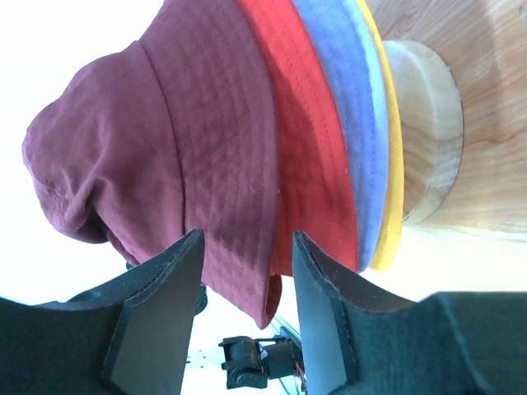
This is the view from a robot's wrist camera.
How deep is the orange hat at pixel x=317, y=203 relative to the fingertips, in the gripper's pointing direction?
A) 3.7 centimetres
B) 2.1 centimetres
B)

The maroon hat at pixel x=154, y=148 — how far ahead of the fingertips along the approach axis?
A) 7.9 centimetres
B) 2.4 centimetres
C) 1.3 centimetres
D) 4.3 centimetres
D)

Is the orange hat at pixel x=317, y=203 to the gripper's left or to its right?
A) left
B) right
B)

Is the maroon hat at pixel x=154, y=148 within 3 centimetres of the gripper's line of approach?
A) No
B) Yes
A)

